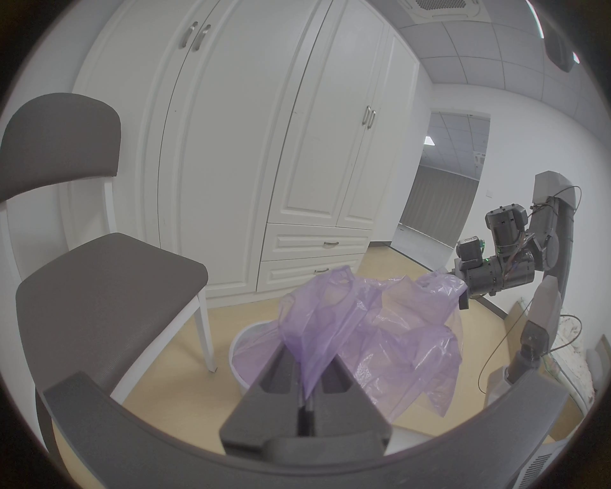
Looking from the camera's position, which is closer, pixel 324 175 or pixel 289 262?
pixel 324 175

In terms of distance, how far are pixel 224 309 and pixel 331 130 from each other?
95.9cm

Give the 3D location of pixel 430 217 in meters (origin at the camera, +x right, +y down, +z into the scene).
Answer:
(4.703, -1.039, 5.268)

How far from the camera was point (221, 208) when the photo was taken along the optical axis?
1.751 feet

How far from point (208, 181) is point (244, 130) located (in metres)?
0.206

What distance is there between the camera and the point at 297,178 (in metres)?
0.641

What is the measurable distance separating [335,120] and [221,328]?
1.024 m

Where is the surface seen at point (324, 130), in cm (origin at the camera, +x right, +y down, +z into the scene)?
(7.8, -47.6, 59.6)

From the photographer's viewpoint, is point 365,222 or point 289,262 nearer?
point 289,262

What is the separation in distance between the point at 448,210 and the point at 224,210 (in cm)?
723.7

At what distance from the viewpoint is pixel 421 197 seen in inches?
211.72

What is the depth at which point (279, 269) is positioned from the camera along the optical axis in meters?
0.812

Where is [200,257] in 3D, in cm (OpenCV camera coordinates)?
(-40.1, 4.6, 56.8)

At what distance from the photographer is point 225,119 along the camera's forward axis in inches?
15.95

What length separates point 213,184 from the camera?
1.588ft

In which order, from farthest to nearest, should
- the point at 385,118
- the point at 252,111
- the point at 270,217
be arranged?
the point at 385,118 → the point at 270,217 → the point at 252,111

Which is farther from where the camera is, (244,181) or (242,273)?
(242,273)

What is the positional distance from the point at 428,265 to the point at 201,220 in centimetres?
292.8

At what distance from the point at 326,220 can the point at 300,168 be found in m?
0.303

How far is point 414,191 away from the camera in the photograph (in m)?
5.448

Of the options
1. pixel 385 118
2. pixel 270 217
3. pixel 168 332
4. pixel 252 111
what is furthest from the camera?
pixel 385 118

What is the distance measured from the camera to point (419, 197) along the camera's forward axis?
5410mm

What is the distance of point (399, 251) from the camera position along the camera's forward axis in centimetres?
251.7
